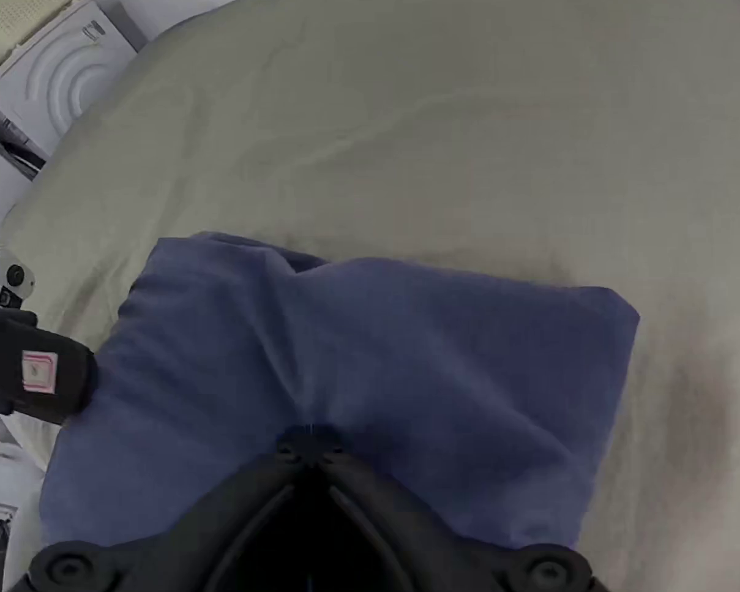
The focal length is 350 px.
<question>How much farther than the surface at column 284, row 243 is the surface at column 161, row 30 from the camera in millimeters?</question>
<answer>729 millimeters more distance.</answer>
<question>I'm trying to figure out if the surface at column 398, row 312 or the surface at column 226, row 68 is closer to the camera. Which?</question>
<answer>I'd say the surface at column 398, row 312.</answer>
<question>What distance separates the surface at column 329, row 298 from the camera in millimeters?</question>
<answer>The depth is 127 millimeters.</answer>
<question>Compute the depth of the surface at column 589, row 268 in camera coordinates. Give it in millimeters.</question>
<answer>The depth is 131 millimeters.</answer>
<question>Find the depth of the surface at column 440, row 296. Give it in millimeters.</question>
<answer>122 millimeters.</answer>
